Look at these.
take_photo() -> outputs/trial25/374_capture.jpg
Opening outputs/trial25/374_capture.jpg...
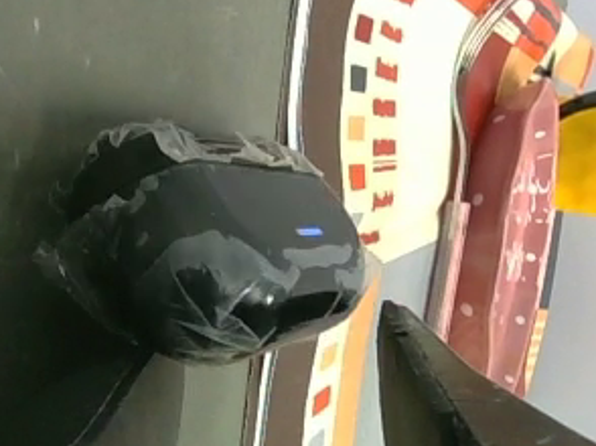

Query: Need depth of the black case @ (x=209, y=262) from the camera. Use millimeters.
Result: roughly 105 mm
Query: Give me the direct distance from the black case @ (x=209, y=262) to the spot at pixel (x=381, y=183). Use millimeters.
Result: roughly 157 mm
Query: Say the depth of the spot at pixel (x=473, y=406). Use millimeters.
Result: roughly 96 mm
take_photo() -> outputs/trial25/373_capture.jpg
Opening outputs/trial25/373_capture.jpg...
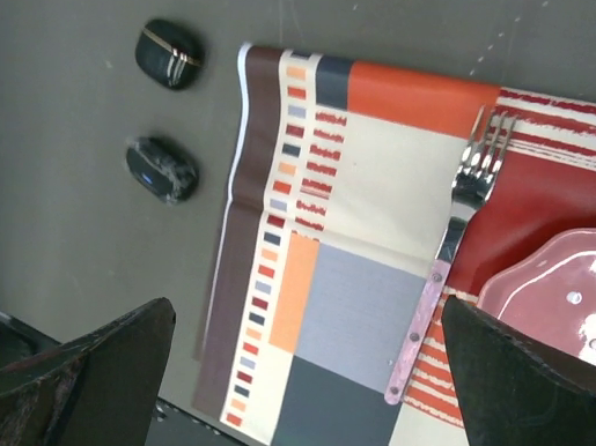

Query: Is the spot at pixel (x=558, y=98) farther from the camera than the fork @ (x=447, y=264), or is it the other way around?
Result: the fork @ (x=447, y=264)
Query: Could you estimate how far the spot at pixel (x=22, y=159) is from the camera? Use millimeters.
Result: roughly 460 mm
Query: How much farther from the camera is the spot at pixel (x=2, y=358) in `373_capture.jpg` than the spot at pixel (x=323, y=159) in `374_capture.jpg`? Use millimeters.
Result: 297 mm
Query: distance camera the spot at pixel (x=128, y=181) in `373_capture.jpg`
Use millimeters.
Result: roughly 408 mm
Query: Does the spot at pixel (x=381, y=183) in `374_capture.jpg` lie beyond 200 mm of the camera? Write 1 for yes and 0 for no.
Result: 1
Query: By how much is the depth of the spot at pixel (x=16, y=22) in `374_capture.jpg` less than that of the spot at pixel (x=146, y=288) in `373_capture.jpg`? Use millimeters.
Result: 312 mm
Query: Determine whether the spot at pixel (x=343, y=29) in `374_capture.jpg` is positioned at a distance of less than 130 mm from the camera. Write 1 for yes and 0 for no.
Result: 0
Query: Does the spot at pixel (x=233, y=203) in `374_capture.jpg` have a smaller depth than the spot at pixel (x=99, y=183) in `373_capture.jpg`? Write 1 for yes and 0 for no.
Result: 1
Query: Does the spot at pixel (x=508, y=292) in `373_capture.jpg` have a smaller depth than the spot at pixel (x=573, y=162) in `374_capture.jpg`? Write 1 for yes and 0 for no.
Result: 1
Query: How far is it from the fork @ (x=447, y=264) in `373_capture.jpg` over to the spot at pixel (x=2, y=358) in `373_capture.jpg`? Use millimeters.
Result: roughly 491 mm
